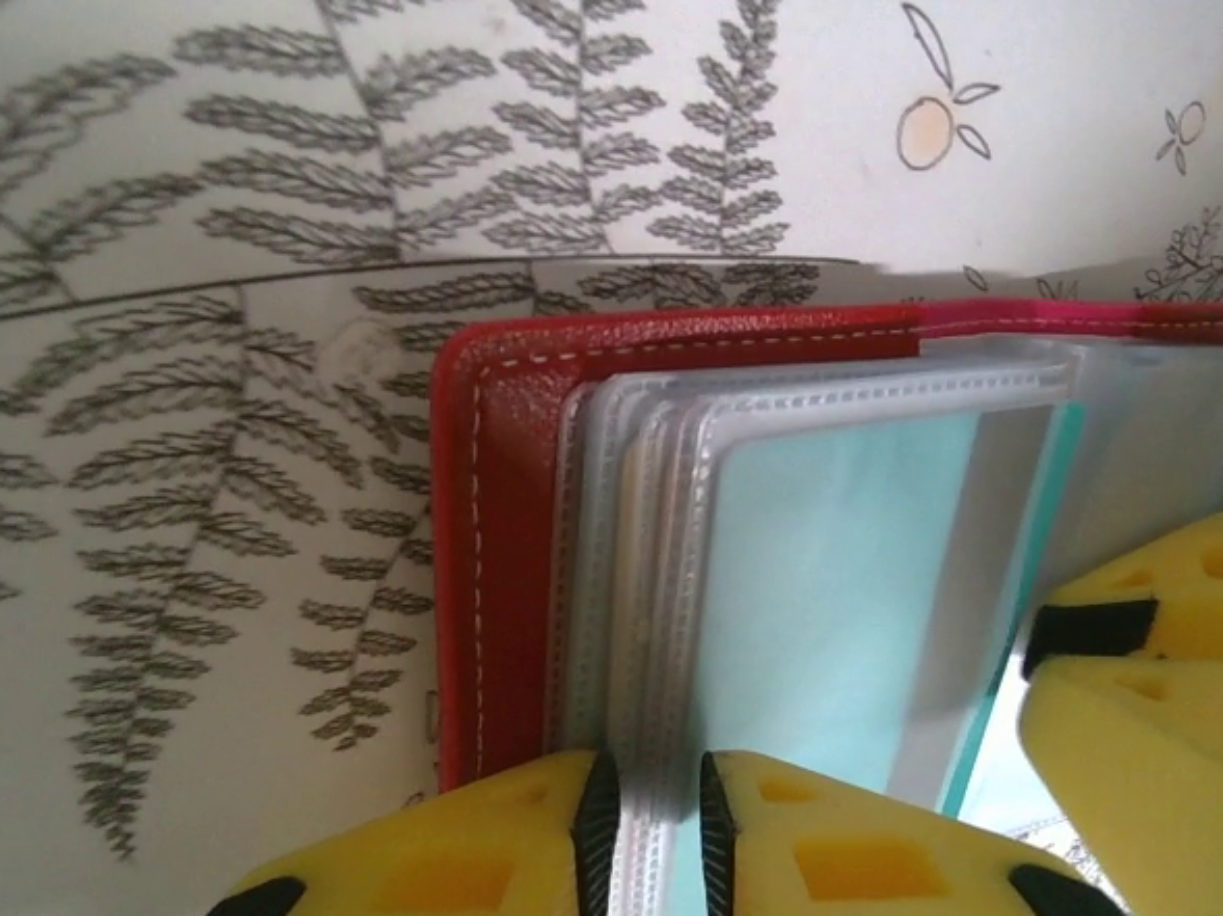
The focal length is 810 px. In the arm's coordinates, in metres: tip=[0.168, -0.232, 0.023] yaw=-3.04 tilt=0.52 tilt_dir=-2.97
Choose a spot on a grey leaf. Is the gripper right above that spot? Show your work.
Grey leaf: at (308, 129)
Spot straight below the gripper: (651, 780)
Gap right in the picture ≈ -0.024 m
Gap up in the picture ≈ 0.070 m
Picture right, in the arm's axes = (cos(yaw), sin(yaw)) = (cos(-3.04), sin(-3.04)) = (-0.995, -0.101)
Picture up, in the arm's axes = (-sin(yaw), cos(yaw)) = (0.101, -0.995)
Move = gap right * picture right + gap up * picture up = -0.024 * (-0.995, -0.101) + 0.070 * (0.101, -0.995) = (0.031, -0.067) m
Target = tip + move = (0.168, -0.232) + (0.031, -0.067) = (0.199, -0.299) m
Length of the move = sqrt(0.031^2 + (-0.067)^2) = 0.074 m
Lined up (within 0.02 m)? 0.074 >= 0.02, so no
